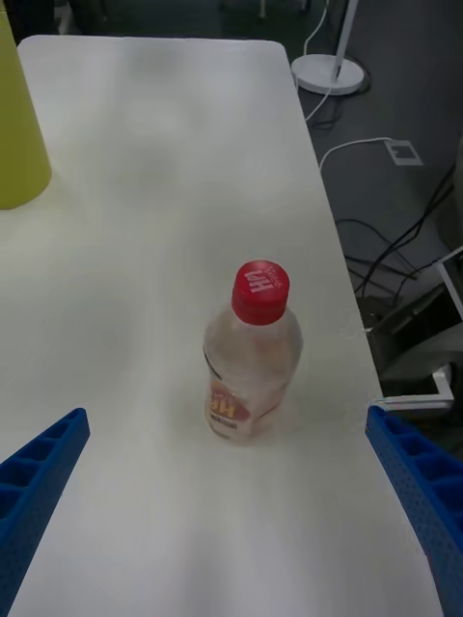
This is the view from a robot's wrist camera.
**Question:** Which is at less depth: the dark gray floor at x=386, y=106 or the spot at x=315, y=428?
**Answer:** The spot at x=315, y=428

